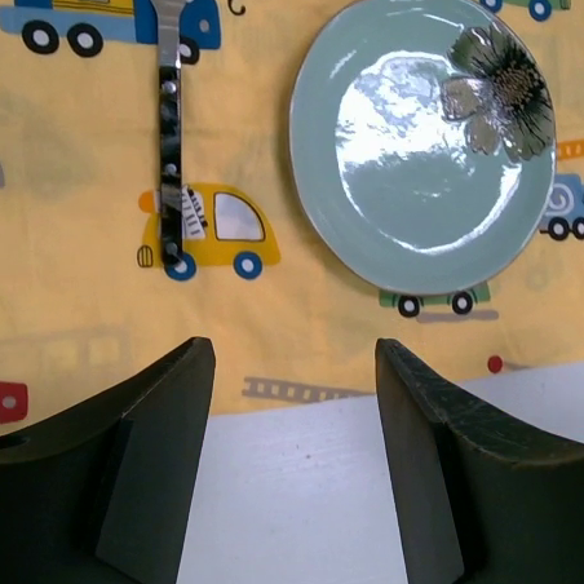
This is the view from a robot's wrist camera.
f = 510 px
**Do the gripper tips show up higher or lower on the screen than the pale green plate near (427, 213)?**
The gripper tips are lower in the picture.

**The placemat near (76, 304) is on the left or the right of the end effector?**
Left!

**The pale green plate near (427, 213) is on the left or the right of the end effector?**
Right!

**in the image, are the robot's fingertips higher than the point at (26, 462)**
Yes.

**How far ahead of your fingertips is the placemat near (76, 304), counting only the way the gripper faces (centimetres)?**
10 centimetres.

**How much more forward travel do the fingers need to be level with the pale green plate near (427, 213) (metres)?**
Close to 0.18 metres.

